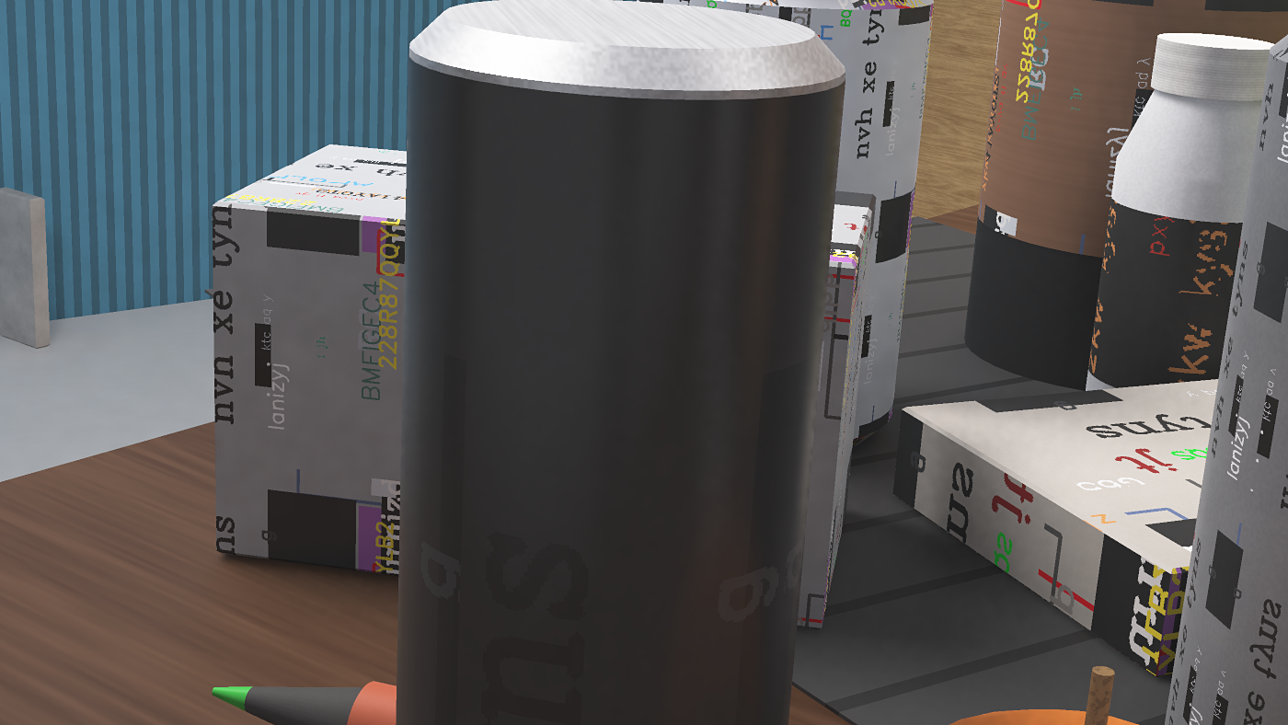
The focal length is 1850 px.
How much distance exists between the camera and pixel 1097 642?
376mm

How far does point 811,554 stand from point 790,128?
6.80 inches

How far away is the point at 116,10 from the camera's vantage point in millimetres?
3595

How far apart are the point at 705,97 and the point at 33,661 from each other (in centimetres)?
20.4

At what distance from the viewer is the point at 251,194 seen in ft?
1.243

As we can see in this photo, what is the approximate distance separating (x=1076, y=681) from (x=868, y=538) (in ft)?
0.244

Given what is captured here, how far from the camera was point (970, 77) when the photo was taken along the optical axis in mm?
4189

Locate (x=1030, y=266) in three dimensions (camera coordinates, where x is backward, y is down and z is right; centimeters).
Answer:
(-54.1, -2.8, 11.3)

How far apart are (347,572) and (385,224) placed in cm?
7.6

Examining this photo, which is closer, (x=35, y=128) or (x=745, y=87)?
(x=745, y=87)

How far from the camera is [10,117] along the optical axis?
3.519m

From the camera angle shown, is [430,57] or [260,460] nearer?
[430,57]

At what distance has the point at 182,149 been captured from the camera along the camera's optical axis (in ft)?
12.337

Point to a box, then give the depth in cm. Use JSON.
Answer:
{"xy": [1074, 499], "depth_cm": 38.8}

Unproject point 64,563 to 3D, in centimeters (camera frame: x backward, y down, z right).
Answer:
(-38.6, 4.2, -12.1)

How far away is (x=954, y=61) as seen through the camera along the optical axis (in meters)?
4.218

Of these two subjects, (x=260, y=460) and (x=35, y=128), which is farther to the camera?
(x=35, y=128)

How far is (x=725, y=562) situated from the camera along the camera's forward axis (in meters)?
0.222
